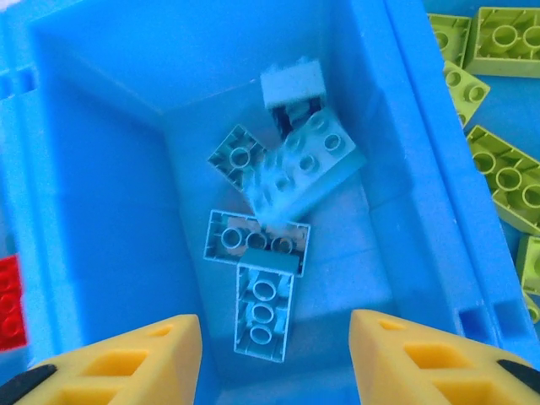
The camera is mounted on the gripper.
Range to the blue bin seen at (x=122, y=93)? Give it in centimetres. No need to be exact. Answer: 20
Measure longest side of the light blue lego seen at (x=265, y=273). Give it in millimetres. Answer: 66
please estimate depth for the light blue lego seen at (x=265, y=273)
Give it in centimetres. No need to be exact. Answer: 18
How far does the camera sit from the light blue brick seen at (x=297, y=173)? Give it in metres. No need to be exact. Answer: 0.17
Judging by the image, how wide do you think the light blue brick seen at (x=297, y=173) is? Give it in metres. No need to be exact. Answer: 0.04
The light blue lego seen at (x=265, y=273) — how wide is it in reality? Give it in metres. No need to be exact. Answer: 0.03
